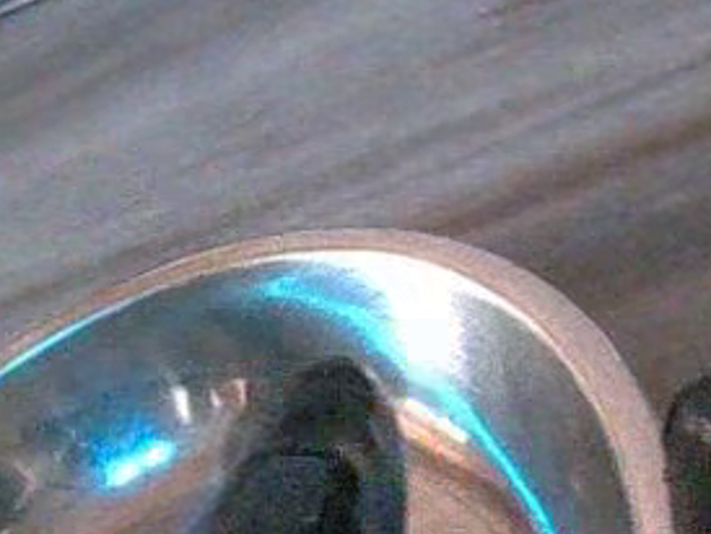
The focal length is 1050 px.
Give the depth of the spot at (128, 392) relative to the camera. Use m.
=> 0.199m
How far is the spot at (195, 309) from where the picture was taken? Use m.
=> 0.192m
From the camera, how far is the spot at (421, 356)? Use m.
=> 0.166m
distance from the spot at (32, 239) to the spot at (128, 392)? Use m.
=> 0.086m
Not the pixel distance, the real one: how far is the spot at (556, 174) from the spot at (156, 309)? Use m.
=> 0.077m
